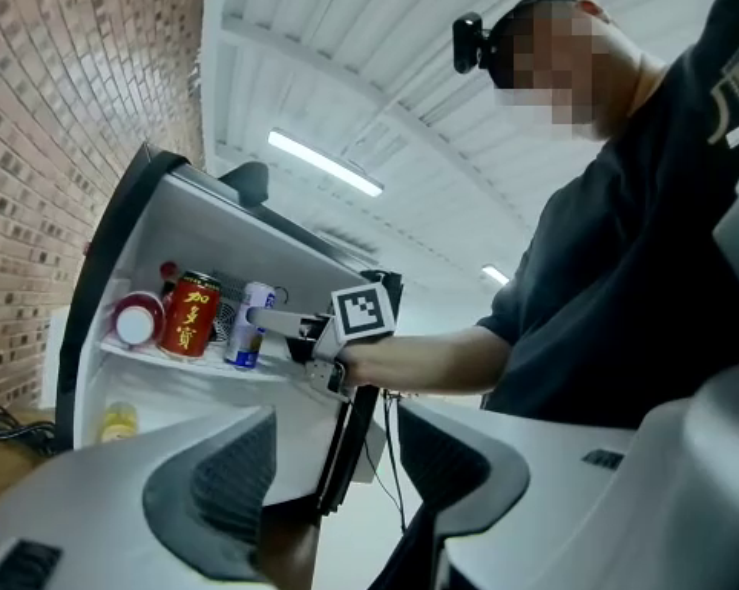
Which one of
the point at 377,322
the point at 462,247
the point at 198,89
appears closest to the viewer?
the point at 377,322

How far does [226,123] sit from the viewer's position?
2.036 m

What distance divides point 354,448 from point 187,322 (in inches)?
14.80

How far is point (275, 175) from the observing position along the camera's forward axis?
300.0cm

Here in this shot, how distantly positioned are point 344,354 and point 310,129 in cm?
267.6

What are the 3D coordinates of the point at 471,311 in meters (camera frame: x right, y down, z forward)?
(2.225, 0.369, 4.963)

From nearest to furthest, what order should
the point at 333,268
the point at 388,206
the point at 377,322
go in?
the point at 377,322 → the point at 333,268 → the point at 388,206

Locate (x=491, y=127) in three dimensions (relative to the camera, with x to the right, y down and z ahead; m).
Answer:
(1.116, -1.431, 1.687)

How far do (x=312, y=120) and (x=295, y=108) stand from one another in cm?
21.7

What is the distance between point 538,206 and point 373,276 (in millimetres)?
2980

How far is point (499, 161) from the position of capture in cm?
203.0

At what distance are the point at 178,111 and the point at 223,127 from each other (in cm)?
138.2

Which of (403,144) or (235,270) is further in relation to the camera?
(403,144)

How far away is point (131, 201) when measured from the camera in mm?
146

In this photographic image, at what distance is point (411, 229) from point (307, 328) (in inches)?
148.73

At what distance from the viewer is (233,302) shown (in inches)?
17.55

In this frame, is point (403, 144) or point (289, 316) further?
point (403, 144)

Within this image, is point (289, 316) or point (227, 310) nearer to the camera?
point (289, 316)

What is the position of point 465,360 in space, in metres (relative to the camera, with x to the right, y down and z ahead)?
(0.132, 0.089, 0.308)

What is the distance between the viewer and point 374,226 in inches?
150.83

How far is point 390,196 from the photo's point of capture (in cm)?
310.2

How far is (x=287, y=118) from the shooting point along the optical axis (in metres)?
1.984

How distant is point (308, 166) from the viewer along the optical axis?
2.777 m
